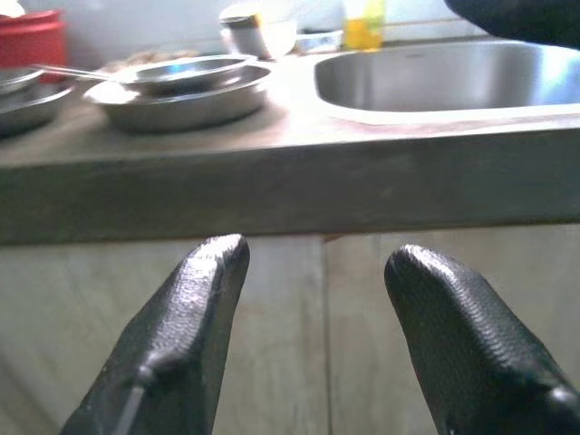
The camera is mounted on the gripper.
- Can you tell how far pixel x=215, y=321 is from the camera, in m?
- 0.067m.
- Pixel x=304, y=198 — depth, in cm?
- 29.9cm.
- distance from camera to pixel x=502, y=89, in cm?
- 70.4cm.
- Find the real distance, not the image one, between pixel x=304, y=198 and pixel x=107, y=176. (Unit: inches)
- 6.3in.
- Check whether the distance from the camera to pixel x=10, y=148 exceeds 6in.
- Yes.
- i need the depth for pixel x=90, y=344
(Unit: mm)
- 452mm.
